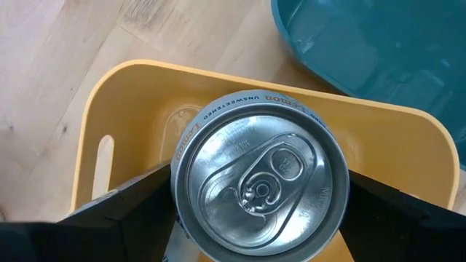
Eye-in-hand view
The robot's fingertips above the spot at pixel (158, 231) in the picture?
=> yes
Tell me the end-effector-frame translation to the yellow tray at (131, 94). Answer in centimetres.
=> left: 7.7 centimeters, then up: 2.7 centimeters, then forward: 5.5 centimeters
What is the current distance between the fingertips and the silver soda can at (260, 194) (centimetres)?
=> 3.3 centimeters
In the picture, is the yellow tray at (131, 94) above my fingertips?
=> yes
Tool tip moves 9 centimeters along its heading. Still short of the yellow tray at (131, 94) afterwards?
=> no
